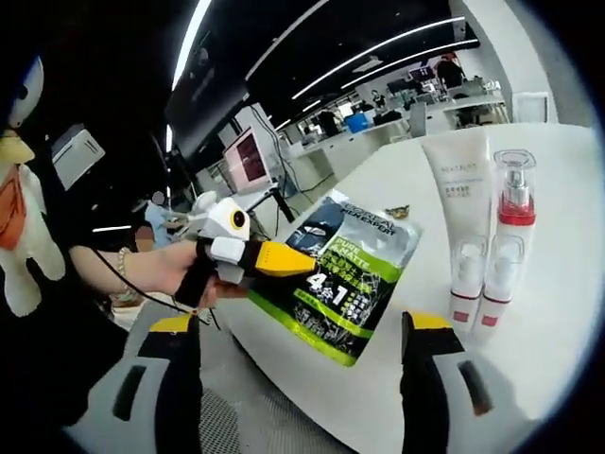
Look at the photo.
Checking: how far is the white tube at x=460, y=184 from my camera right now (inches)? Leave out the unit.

4.7

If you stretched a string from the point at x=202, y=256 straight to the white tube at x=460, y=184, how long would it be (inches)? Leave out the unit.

10.2

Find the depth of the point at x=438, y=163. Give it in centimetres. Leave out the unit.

12.8

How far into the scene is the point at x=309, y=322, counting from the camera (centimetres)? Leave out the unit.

14.7

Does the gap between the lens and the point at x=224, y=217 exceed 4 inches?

Yep.

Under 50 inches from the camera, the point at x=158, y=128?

Nope.

